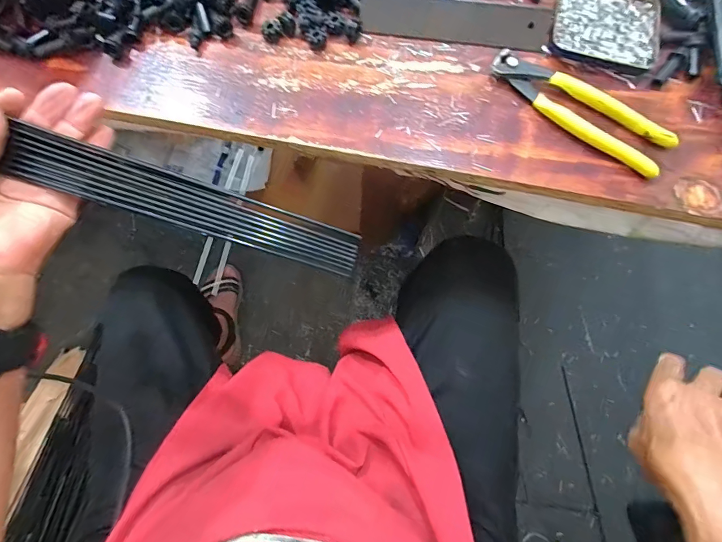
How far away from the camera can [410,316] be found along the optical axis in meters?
0.50

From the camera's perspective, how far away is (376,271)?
1.07 meters

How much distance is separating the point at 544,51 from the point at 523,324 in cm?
79.4

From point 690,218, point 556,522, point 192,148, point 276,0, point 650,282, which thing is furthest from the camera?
point 192,148

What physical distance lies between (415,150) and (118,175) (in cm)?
23.1

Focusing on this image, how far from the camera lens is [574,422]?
95.2 cm

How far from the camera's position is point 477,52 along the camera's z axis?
0.39 meters

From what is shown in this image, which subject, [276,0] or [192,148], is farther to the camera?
[192,148]

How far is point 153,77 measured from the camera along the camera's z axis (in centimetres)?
38.3

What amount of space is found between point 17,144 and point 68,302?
97.6 centimetres

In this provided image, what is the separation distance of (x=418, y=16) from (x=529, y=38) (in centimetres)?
11.1

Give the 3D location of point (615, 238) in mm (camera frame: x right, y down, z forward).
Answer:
(646, -83, 1049)

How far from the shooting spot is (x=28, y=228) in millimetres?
240

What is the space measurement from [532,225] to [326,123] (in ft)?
2.85

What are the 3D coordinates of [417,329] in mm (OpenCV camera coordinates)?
(64, 67, 476)

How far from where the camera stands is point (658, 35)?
0.38 meters

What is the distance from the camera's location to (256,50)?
39.2cm

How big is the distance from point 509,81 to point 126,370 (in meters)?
0.52

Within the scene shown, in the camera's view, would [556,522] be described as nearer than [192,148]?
Yes

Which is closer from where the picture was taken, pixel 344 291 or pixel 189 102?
pixel 189 102

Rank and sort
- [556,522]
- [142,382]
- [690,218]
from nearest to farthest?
[690,218]
[142,382]
[556,522]

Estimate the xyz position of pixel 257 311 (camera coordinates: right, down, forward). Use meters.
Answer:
(-0.269, 0.105, 1.081)

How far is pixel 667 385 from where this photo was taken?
336 mm
